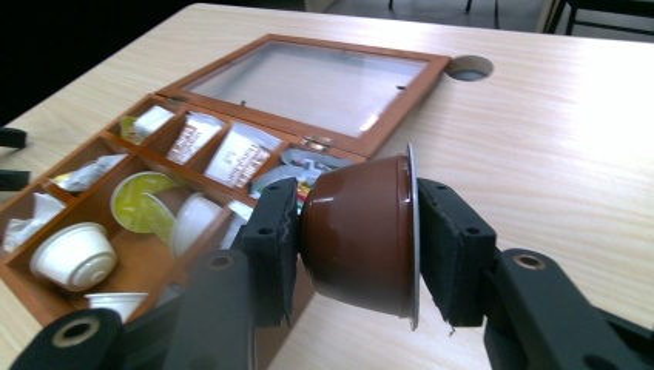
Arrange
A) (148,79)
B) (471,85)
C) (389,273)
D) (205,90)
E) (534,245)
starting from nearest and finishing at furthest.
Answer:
(389,273) < (534,245) < (471,85) < (205,90) < (148,79)

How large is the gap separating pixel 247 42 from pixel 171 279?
40.3cm

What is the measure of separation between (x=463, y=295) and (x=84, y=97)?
59.1 cm

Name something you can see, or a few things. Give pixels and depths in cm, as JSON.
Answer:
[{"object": "brown coffee capsule", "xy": [358, 235], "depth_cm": 8.6}]

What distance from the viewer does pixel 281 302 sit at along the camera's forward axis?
0.254ft

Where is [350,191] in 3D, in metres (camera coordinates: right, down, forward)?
(0.007, 0.002, 0.092)

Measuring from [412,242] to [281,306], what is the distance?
35 mm

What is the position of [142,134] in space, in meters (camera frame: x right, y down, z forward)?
(-0.177, -0.048, 0.322)

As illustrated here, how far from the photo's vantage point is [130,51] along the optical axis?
56.6cm

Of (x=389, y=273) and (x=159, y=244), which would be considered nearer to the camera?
(x=389, y=273)

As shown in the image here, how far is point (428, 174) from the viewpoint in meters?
0.281

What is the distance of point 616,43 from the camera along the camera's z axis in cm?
34.1

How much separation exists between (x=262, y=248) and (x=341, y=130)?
22.9 cm

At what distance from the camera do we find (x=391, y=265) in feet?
0.272

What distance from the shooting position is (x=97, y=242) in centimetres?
25.5

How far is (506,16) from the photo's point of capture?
5.114ft

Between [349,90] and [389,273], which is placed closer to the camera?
[389,273]

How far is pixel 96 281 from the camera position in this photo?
25.7 cm
